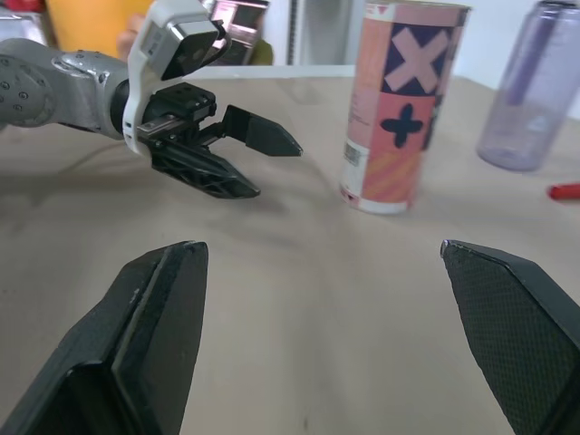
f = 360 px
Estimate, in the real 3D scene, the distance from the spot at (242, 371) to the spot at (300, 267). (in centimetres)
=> I get 7.8 cm.
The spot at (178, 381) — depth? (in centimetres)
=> Estimated at 7.0 cm.
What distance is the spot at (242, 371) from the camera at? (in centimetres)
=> 16.5 cm.
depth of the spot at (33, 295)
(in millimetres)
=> 195 mm.
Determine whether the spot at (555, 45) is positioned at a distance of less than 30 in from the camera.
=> yes
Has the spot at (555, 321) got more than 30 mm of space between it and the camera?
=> yes
